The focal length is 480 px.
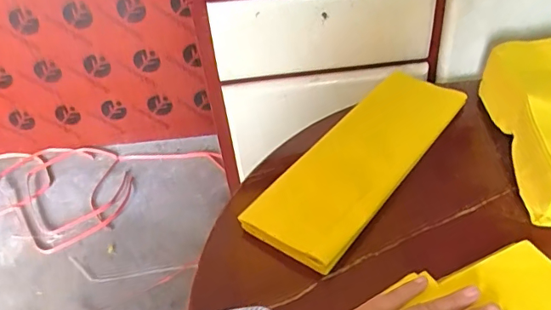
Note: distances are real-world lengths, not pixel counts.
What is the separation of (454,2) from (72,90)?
1.05m

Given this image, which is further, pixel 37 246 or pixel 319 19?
pixel 37 246

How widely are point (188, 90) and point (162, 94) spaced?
0.240 feet

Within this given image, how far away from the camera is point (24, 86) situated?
4.435 ft

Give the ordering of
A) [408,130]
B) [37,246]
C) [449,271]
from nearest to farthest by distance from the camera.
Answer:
1. [449,271]
2. [408,130]
3. [37,246]

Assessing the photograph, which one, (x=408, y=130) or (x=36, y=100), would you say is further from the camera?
(x=36, y=100)

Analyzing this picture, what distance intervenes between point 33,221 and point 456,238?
1.14m

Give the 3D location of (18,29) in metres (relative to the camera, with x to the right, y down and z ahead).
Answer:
(-0.655, -0.319, 1.230)

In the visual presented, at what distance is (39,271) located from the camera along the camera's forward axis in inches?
46.08

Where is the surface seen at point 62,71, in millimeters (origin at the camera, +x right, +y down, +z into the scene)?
(-579, -228, 1314)

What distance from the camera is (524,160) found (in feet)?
1.82

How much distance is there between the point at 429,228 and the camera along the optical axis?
0.52 meters

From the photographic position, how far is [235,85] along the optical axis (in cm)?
78.2

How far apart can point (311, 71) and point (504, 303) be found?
457mm

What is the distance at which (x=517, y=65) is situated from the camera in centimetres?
61.0

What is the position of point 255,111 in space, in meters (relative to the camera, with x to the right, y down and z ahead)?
(-0.033, -0.073, 0.802)

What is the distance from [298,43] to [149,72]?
27.61 inches

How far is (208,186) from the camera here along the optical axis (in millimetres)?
1415

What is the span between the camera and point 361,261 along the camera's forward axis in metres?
0.49

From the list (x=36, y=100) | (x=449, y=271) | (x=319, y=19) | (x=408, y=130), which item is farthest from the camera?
(x=36, y=100)

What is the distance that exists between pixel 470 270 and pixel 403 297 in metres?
0.08

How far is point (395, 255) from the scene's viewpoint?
0.50 metres
